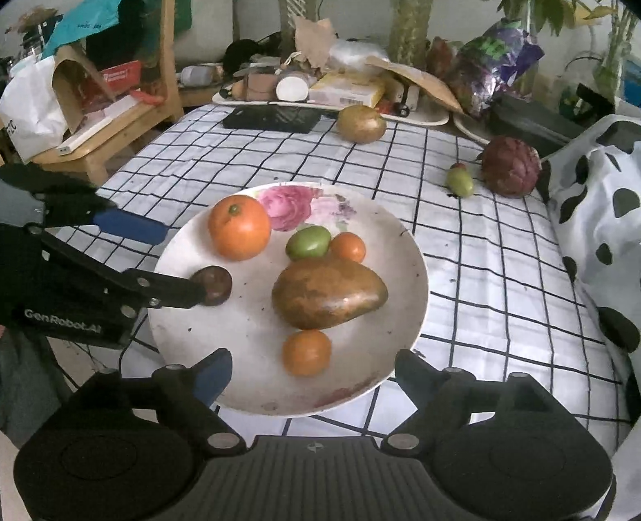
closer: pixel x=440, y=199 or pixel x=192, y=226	pixel x=192, y=226
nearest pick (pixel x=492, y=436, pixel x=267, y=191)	pixel x=492, y=436
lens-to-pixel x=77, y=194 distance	14.2 cm
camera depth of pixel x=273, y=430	16.7 cm
